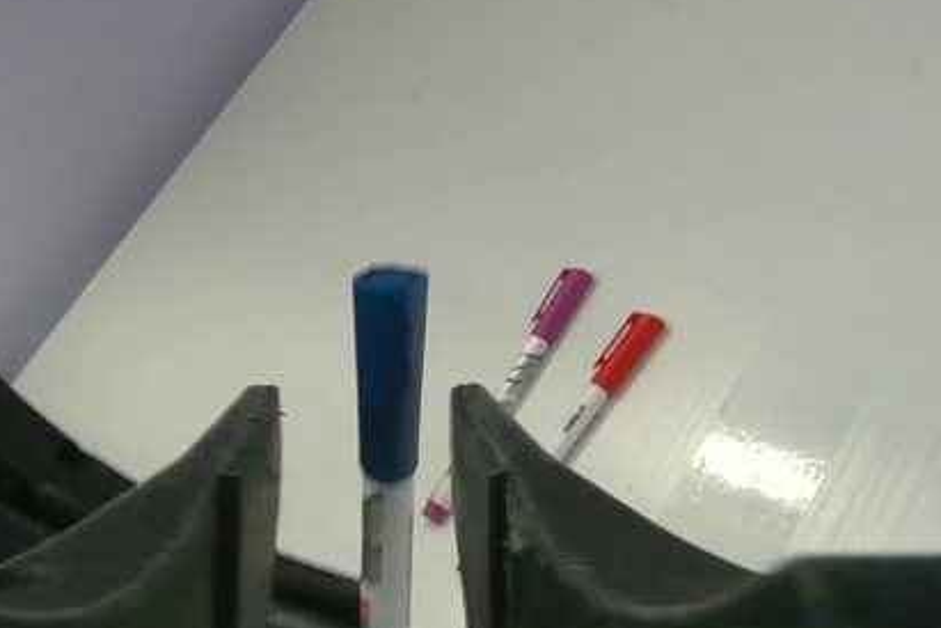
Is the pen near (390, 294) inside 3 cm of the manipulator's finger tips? yep
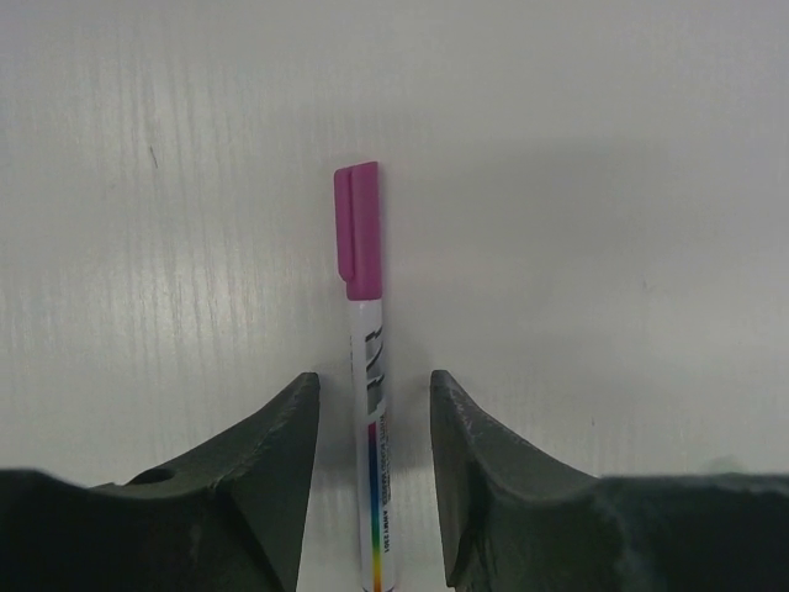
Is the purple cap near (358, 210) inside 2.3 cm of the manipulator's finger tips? nope
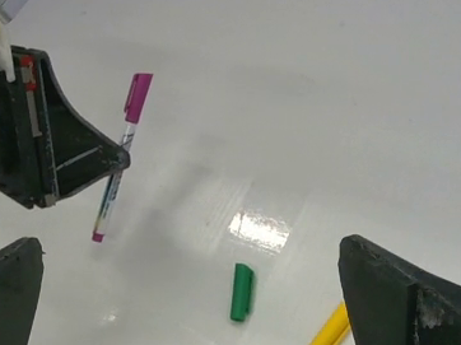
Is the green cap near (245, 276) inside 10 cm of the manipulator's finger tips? nope
